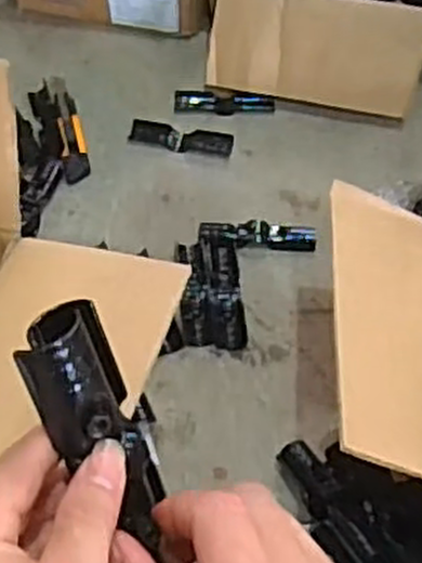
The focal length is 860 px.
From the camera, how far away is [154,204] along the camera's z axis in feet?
3.339

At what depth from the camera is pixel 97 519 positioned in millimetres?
321

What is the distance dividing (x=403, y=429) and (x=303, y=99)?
0.561 m

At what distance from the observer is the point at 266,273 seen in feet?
3.164

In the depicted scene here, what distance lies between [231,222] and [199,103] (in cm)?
20.4

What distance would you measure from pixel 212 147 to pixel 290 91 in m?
0.129

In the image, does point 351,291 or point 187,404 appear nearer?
point 351,291

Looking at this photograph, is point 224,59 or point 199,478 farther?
point 224,59

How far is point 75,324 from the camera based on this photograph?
33.2 cm

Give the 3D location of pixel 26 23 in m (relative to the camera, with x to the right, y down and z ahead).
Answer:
(-0.269, -0.376, 1.208)

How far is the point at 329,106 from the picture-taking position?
110.1 cm

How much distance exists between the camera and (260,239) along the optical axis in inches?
38.60

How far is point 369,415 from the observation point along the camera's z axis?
0.646 metres

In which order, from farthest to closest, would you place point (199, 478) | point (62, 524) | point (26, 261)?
1. point (199, 478)
2. point (26, 261)
3. point (62, 524)

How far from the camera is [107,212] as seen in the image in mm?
1007

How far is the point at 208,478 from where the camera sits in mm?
818

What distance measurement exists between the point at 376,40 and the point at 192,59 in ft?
0.842

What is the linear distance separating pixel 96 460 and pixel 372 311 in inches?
16.13

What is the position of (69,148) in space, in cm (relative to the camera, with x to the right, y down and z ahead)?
(-17.6, -16.5, 104.9)

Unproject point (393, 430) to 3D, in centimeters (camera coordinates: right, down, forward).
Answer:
(13.3, 10.8, 65.2)

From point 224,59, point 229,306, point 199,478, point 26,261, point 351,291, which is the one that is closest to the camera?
point 26,261

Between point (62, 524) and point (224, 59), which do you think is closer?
point (62, 524)

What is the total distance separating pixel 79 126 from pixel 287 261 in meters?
0.323
